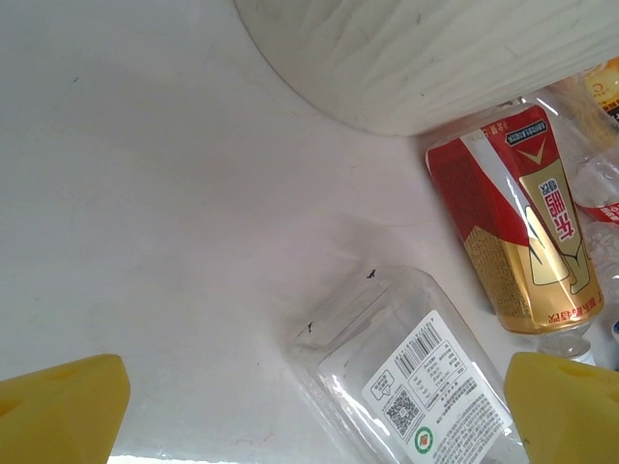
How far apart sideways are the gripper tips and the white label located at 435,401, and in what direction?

From here, 6 centimetres to the right.

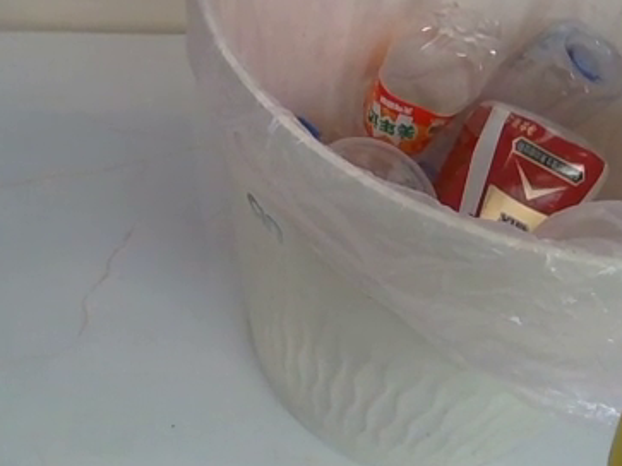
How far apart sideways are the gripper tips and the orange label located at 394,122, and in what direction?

From here, 7 centimetres to the right.

